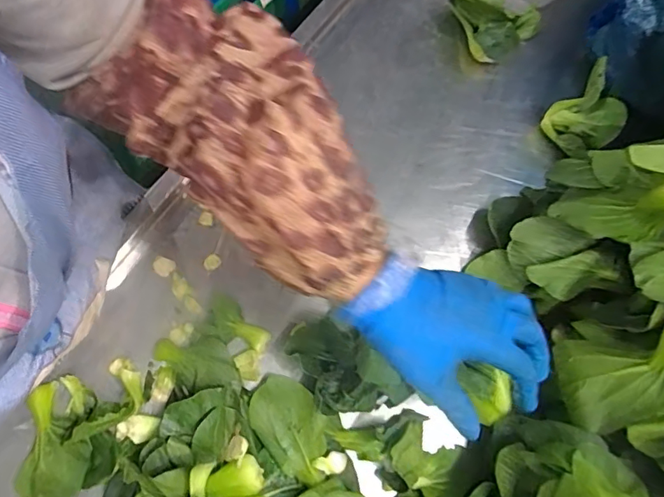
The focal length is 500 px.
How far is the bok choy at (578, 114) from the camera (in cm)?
50.8
